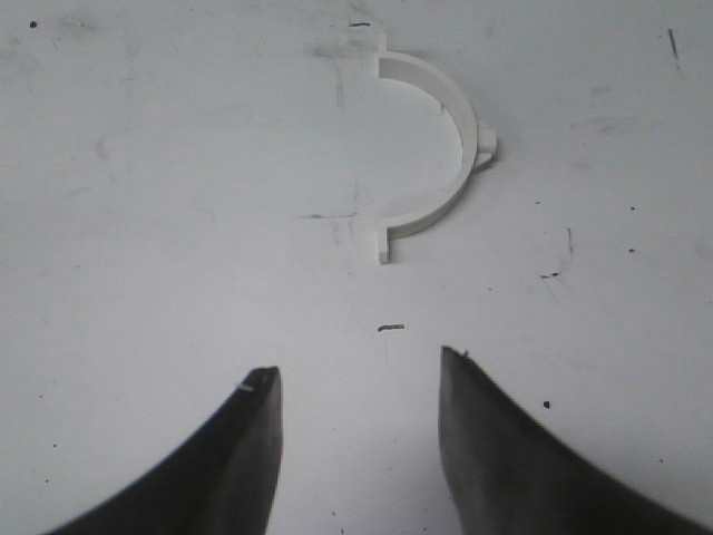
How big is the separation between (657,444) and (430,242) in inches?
6.37

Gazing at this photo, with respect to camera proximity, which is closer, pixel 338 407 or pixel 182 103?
pixel 338 407

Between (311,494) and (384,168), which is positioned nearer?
(311,494)

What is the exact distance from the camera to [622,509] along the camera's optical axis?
64mm

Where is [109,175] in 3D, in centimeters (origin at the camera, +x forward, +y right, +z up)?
(35.5, -15.7, 5.1)

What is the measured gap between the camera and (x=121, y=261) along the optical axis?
33.6cm

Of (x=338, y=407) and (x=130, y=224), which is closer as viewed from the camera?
(x=338, y=407)

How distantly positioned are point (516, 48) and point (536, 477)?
1.178ft

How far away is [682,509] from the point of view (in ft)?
0.921

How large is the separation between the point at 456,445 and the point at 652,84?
348 millimetres

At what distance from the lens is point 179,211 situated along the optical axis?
34.6 cm

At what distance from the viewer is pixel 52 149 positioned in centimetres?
36.3

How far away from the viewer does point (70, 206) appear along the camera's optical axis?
349 mm

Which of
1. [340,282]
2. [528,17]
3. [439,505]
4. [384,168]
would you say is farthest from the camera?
[528,17]

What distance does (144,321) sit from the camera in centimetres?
32.4

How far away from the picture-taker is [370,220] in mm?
341

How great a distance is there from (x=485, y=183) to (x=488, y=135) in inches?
1.16

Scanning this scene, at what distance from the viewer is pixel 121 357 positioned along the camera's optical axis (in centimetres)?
31.8

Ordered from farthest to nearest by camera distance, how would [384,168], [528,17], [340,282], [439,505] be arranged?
[528,17]
[384,168]
[340,282]
[439,505]

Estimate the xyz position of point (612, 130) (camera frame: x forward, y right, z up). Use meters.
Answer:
(0.353, 0.165, 0.079)

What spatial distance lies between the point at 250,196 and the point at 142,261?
0.076 metres

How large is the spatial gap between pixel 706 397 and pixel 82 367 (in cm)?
34.6

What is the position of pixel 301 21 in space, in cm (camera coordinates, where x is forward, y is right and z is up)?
(39.1, -3.7, 16.5)
